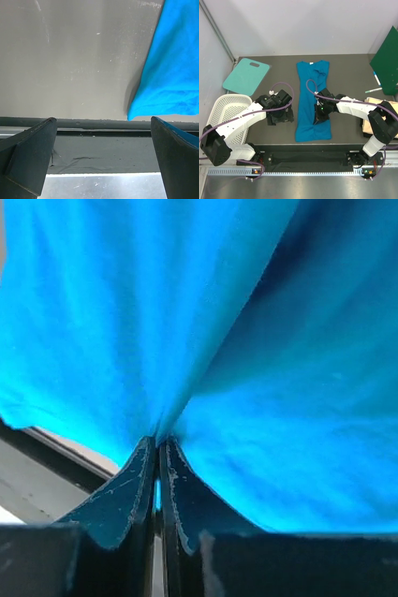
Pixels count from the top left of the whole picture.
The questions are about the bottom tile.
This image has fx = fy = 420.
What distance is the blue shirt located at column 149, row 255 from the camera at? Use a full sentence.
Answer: Seen from the camera, the blue shirt located at column 149, row 255 lies at a depth of 5.5 inches.
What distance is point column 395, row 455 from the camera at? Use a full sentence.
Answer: Seen from the camera, point column 395, row 455 lies at a depth of 5.6 inches.
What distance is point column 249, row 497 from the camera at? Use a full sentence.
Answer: Seen from the camera, point column 249, row 497 lies at a depth of 7.3 inches.
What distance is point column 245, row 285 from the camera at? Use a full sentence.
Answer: Seen from the camera, point column 245, row 285 lies at a depth of 5.0 inches.
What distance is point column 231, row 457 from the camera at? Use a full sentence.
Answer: Seen from the camera, point column 231, row 457 lies at a depth of 7.0 inches.
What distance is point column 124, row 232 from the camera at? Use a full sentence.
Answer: Seen from the camera, point column 124, row 232 lies at a depth of 5.5 inches.
